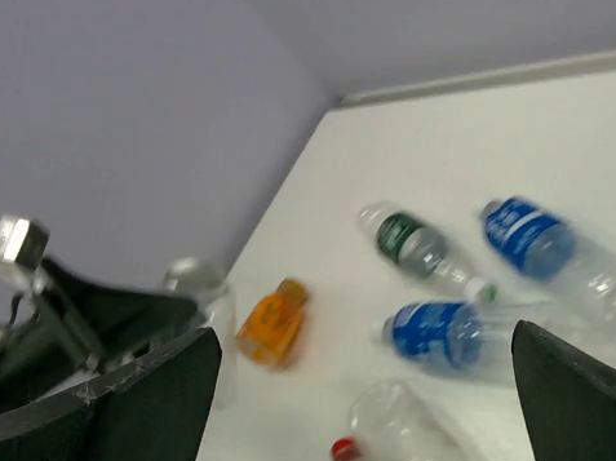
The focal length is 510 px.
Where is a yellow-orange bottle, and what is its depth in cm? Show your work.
Pixel: (275, 326)
Edge pixels: (258, 364), (289, 279)
Apparent size = √((289 - 258)² + (364 - 279)²) = 90 px
Real size ≈ 12.1 cm
Distance from the camera = focal length · real size / apparent size = 510 · 12.1 / 90 = 68.6 cm
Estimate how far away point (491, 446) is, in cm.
45.1
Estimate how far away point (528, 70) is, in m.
0.698
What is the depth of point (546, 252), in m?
0.464
